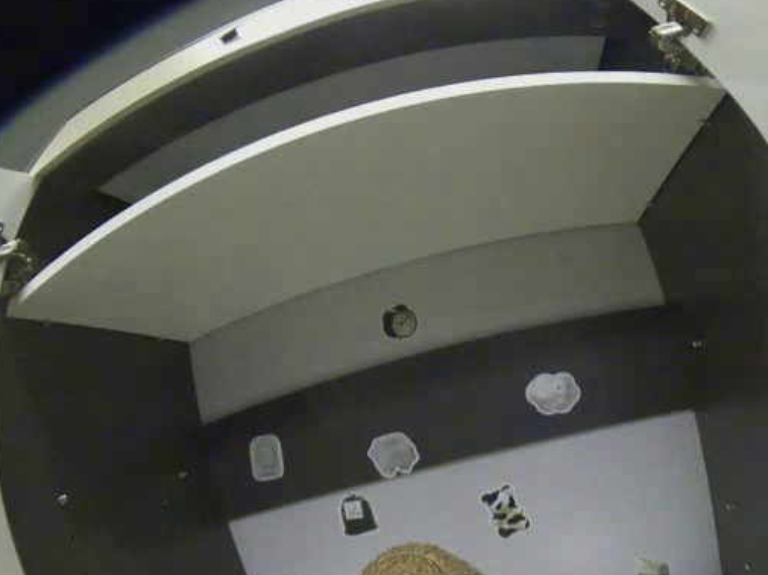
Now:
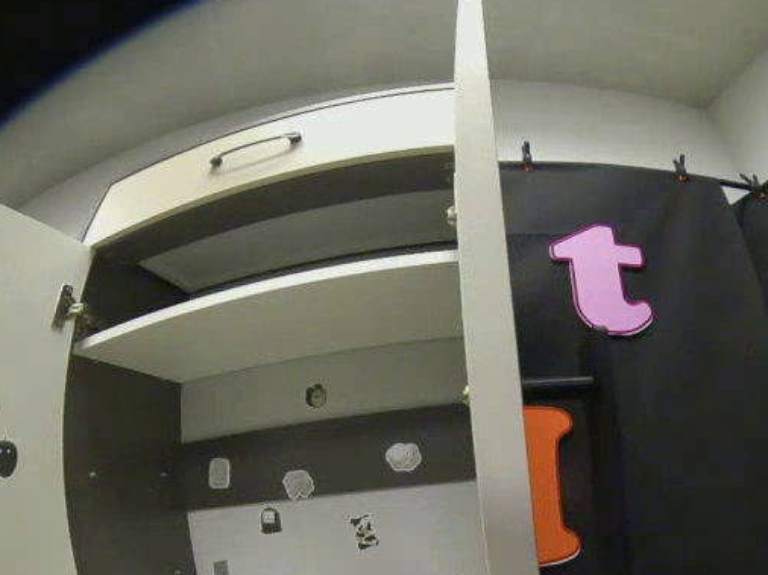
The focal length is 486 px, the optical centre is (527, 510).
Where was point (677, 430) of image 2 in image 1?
out of view
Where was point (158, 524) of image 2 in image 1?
[187, 548]
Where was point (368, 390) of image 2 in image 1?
[481, 304]
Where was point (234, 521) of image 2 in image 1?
[302, 523]
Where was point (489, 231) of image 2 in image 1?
moved
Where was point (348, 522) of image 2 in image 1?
[478, 500]
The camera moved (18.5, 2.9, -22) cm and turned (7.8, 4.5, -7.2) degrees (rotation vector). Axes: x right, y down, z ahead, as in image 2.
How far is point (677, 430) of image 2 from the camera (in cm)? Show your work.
In image 1: out of view, so can't triangulate
Depth by eye: about 88.6 cm
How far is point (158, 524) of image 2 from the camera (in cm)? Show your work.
In image 1: (187, 548)
Lens distortion: too large to triangulate
Depth by eye: about 58.2 cm
